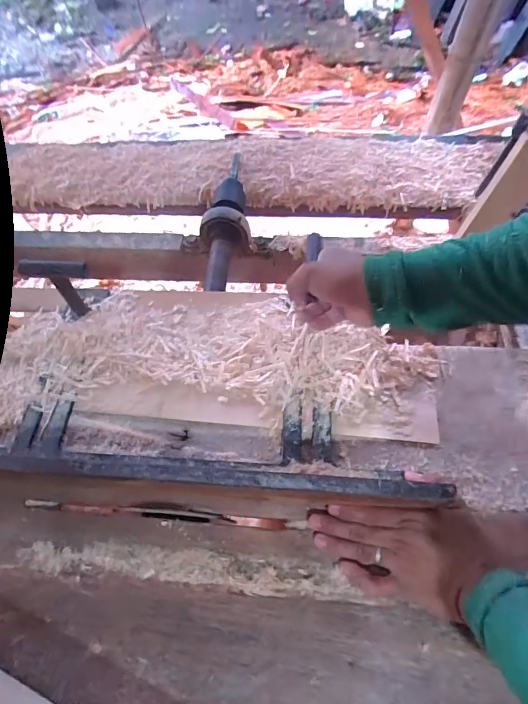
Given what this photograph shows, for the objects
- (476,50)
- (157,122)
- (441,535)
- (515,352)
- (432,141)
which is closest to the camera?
(441,535)

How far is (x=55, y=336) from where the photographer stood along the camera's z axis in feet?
1.785

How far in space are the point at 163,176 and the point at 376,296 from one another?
0.673 meters

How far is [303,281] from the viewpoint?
0.403 m

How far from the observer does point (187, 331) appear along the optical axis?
54.8 centimetres

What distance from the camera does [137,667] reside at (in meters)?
0.379

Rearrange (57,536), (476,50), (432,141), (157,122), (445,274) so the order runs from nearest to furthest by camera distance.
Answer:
(445,274) → (57,536) → (432,141) → (476,50) → (157,122)

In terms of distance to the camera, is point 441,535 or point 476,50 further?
point 476,50

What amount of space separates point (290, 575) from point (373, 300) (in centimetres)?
29.9

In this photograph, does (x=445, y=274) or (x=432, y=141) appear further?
(x=432, y=141)

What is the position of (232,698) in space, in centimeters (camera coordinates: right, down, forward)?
(-3.0, 32.9, 36.3)

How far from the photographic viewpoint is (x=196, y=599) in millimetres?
402

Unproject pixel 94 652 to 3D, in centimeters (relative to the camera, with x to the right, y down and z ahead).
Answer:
(-17.2, 30.4, 38.8)

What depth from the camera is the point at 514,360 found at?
516mm

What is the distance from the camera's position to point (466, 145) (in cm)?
85.7

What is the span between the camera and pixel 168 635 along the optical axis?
39.1 cm

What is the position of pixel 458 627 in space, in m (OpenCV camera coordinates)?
(0.192, 0.272, 0.377)

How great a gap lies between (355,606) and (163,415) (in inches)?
11.98

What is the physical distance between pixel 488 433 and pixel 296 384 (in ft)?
0.792

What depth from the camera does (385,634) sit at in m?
0.381

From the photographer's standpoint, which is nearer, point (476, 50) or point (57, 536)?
point (57, 536)

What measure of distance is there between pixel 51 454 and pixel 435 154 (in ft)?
3.057

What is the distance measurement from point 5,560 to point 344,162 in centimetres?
88.6
